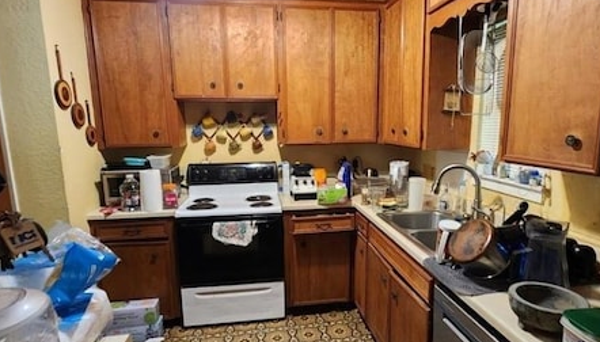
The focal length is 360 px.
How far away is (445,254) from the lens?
1.46 m

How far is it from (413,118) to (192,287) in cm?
191

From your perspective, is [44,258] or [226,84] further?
[226,84]

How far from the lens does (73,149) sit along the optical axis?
2.36 meters

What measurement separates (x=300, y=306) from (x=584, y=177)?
2.01 meters

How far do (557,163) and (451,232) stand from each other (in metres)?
0.46

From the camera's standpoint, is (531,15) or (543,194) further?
(543,194)

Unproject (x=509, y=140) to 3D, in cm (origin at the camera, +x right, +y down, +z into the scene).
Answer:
(85, -12, 143)

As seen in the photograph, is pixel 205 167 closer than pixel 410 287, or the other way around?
pixel 410 287

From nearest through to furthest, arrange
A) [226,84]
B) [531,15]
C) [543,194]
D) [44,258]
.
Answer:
[44,258]
[531,15]
[543,194]
[226,84]

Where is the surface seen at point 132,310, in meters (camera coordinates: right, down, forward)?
(-1.09, 0.92, 2.42)

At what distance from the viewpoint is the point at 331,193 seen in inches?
103

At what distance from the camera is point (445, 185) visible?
7.97ft

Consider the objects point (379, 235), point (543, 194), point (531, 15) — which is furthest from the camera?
point (379, 235)

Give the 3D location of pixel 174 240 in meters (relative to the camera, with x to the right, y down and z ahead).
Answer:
(-0.86, 0.49, 2.56)

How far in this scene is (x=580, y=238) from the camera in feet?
4.86

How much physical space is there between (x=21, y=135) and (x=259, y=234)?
1.49m

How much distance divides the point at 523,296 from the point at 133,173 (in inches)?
95.0

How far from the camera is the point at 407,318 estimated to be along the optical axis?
1731mm

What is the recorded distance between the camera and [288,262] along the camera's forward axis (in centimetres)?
265

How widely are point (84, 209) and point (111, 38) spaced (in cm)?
118

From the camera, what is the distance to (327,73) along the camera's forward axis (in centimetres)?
282

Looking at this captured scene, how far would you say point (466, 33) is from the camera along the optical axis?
2.09m
